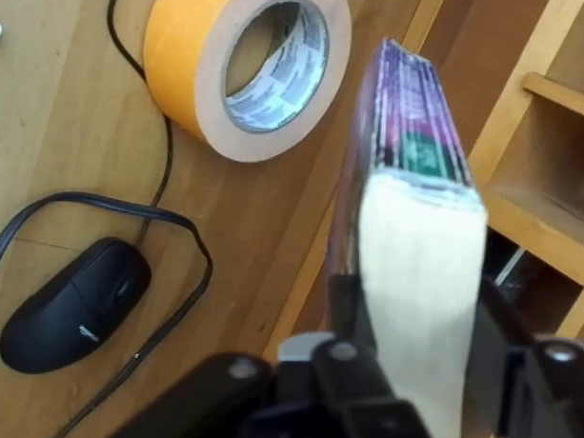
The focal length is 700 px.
- depth from camera for the spot at pixel 318,80
- The camera is 16.9 in from the spot at pixel 318,80.
- depth from camera for the spot at pixel 372,328
- The camera is 6.2 in from the spot at pixel 372,328.
- depth from camera for the spot at pixel 294,29
- The camera is 17.1 in from the spot at pixel 294,29.
- depth from camera for the spot at pixel 436,420
- The camera is 6.4 in from the spot at pixel 436,420.
- depth from camera for the spot at pixel 553,237
- The camera is 14.5 in from the spot at pixel 553,237.
- depth from camera for the spot at pixel 52,382
- The camera is 18.8 in from the spot at pixel 52,382.
- Between the spot at pixel 52,382 and the spot at pixel 553,237, what's the distance?
- Straight line: 13.3 in.
